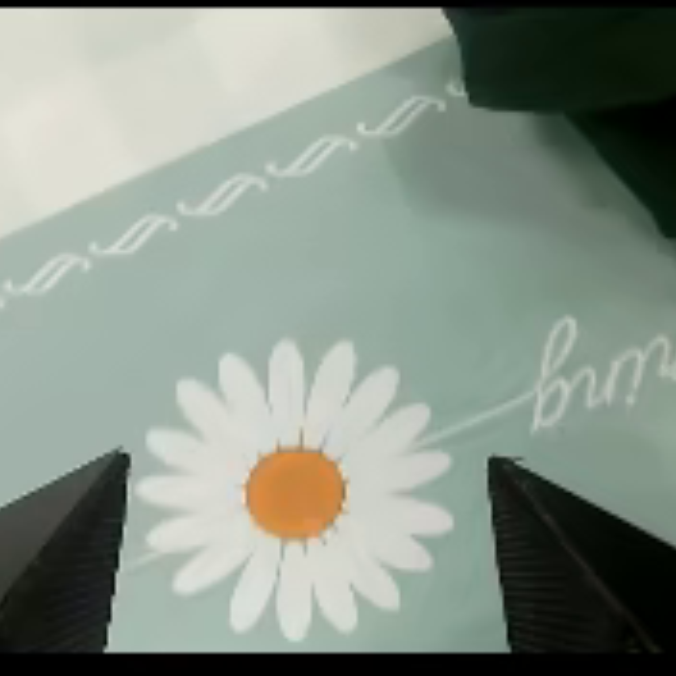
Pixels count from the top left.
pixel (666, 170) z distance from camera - 12.8 inches.
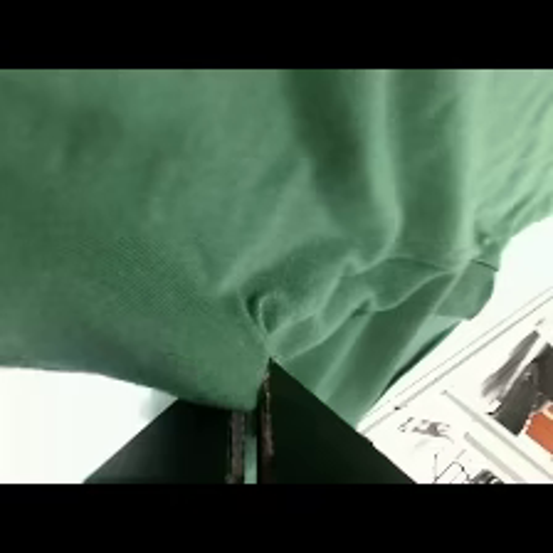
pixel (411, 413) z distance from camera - 15.0 inches.
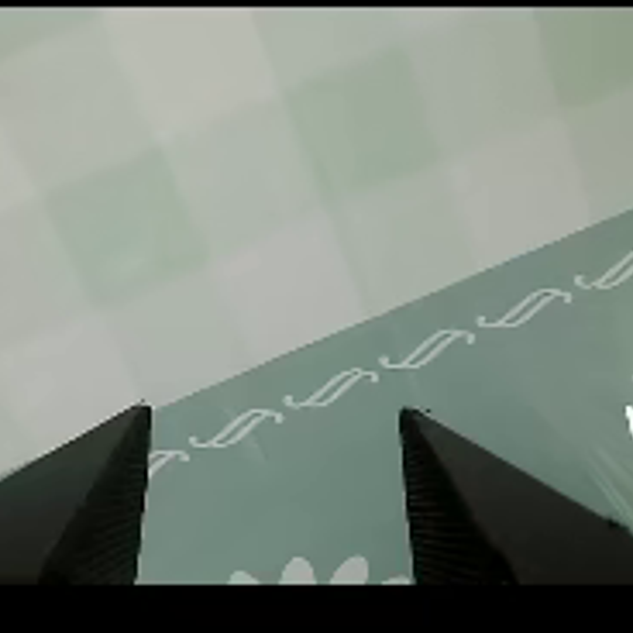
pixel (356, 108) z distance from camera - 9.8 inches.
